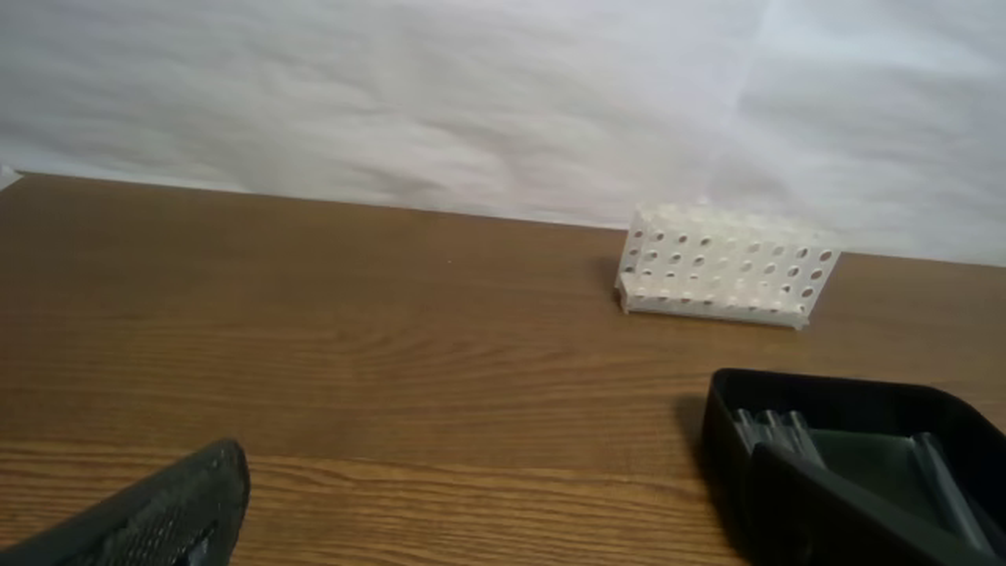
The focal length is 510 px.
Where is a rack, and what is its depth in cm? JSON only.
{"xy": [725, 266], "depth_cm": 46.1}
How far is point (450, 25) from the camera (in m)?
0.525
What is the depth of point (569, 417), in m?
0.350
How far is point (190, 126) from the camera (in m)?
0.577
